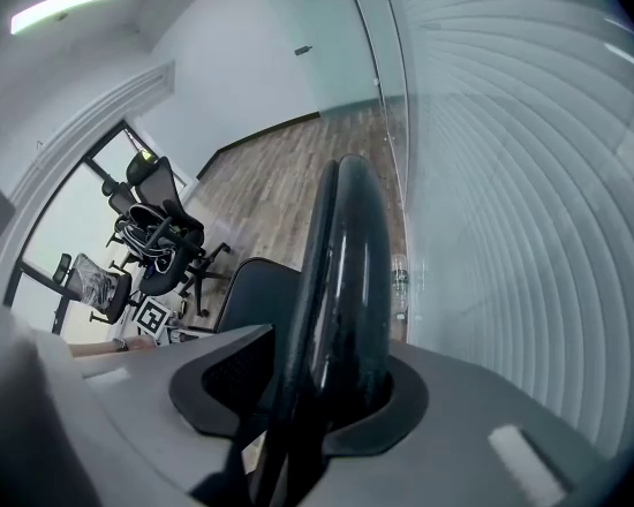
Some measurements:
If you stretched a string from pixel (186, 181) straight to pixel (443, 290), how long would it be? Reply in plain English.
Looks like 3.477 m.
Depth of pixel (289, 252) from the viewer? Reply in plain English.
1.170 m.
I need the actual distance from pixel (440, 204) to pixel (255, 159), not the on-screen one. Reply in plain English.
Somewhere around 2.302 m.
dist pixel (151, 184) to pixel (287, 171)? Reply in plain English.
Around 1.222 m.
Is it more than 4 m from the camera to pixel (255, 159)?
no
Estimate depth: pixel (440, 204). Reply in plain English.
Depth: 0.419 m.
